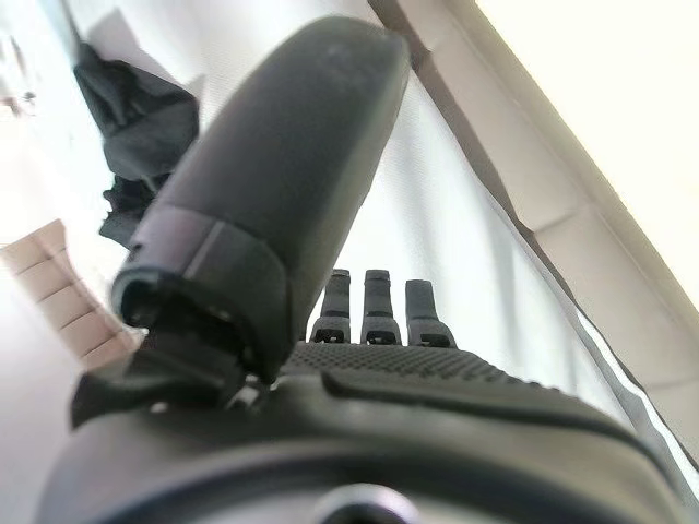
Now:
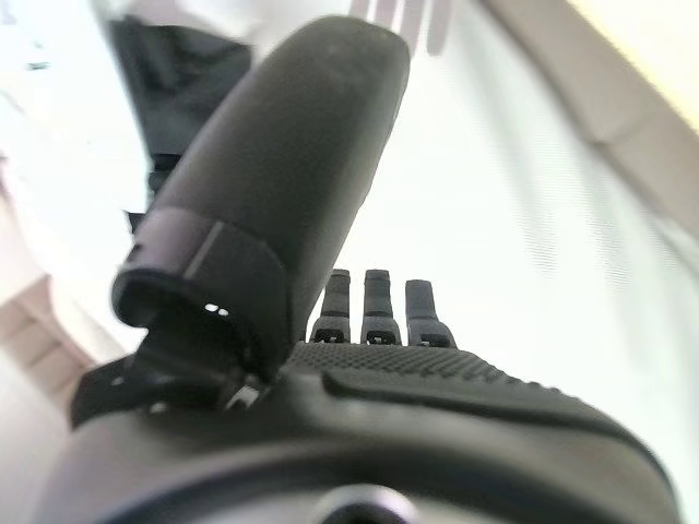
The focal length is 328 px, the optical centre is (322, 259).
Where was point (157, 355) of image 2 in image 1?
on the gripper
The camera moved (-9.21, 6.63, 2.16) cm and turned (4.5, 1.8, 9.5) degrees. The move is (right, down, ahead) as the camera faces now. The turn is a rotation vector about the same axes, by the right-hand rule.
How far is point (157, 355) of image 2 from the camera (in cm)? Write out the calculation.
Match in image 1: it moves with the camera, so can't triangulate
Estimated depth ≈ 5.3 cm
